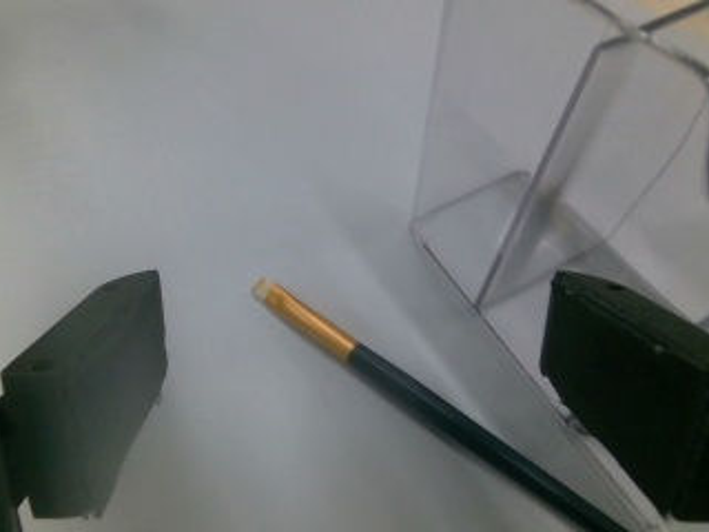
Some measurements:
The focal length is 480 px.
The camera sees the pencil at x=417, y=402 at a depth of 5.5in.
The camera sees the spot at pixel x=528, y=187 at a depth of 4.4in.
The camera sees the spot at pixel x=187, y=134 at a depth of 8.2in.
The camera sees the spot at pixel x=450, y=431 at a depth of 5.4in.
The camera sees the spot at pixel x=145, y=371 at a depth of 3.4in.
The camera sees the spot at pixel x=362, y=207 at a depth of 7.4in.
